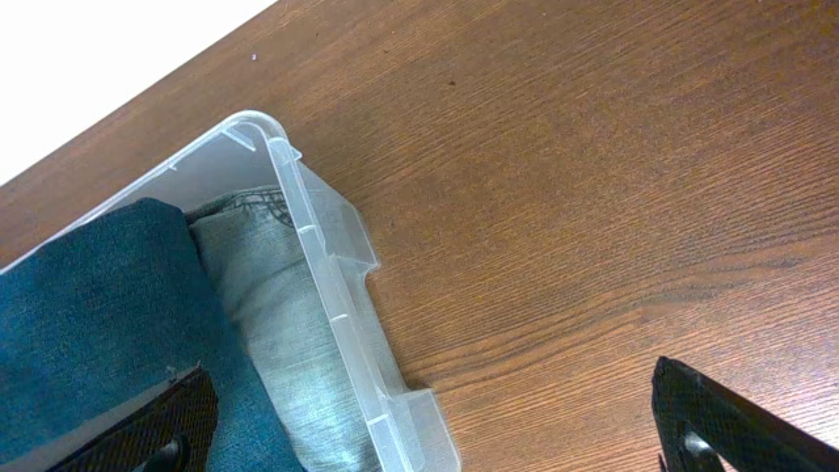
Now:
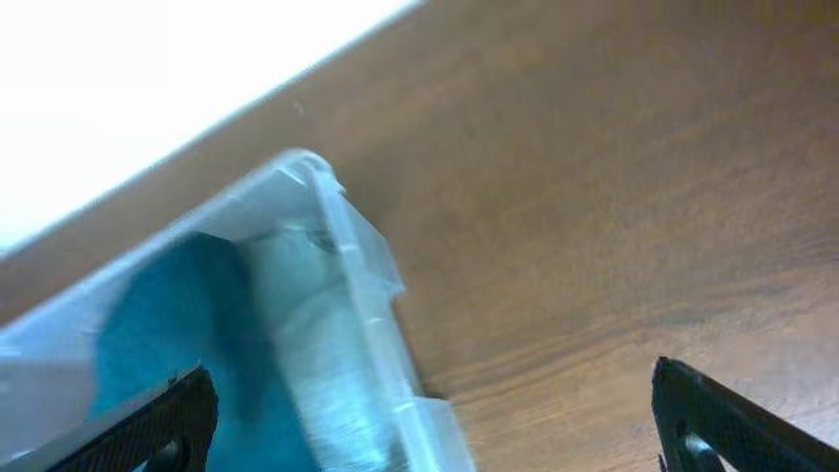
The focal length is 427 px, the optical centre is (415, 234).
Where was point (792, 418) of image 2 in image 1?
[802, 403]
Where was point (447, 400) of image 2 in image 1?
[429, 388]
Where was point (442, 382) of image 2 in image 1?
[423, 367]
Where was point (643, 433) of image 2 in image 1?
[642, 419]
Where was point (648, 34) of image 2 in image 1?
out of view
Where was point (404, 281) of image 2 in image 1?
[378, 256]
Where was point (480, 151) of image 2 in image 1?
[462, 106]
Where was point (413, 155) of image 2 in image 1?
[386, 112]
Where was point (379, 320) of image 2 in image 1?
[346, 316]
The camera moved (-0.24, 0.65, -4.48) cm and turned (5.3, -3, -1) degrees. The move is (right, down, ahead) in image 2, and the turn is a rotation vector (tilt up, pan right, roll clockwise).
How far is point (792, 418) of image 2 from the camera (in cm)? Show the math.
Same point in image 1: (802, 403)
Lens distortion: small
Corrected for the turn = (802, 403) rotated by (-5.3, 3, 1) degrees = (860, 469)
Parallax in x = 860 - 792 = 68 px
Pixels from centre = 860 - 415 = 445 px
Depth = (focal length * move right - pixels from centre * move ahead) / parallax = (427 * (-0.24) - 445 * (-4.48)) / 68 = (-102.48 - (-1993.6)) / 68 = 1891.12 / 68 = 27.8 cm
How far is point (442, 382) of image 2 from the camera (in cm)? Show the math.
Same point in image 1: (423, 367)
Lens distortion: small
Corrected for the turn = (423, 367) rotated by (-5.3, 3, 1) degrees = (443, 412)
Parallax in y = 412 - 382 = 30 px
Pixels from centre = 412 - 234 = 178 px
Depth = (focal length * move down - pixels from centre * move ahead) / parallax = (427 * 0.65 - 178 * (-4.48)) / 30 = (277.55 - (-797.44)) / 30 = 1074.99 / 30 = 35.8 cm
